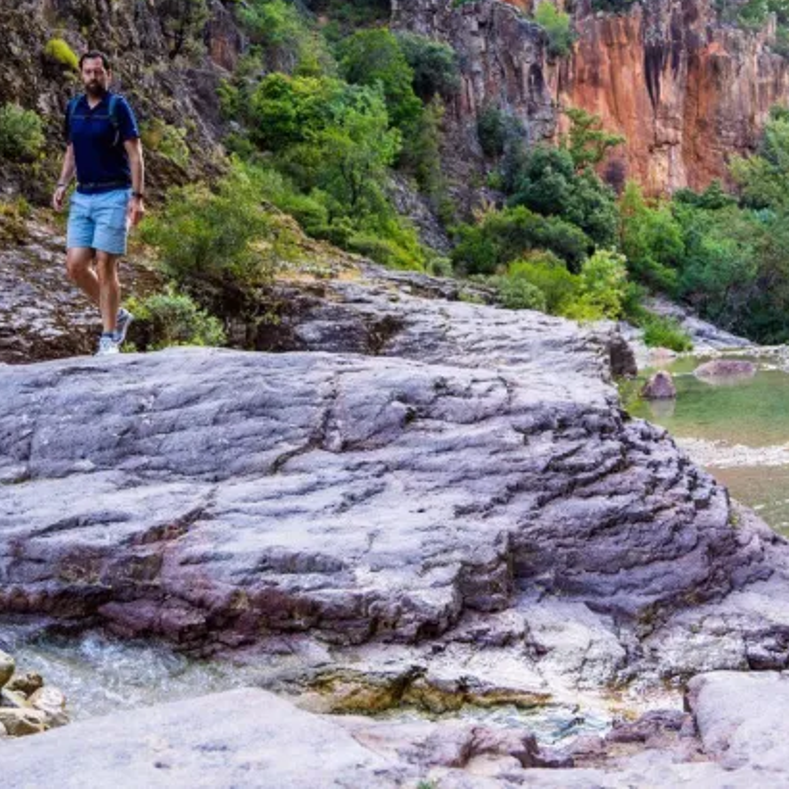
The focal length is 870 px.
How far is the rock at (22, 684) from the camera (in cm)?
385.0
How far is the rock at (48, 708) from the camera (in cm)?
375.6
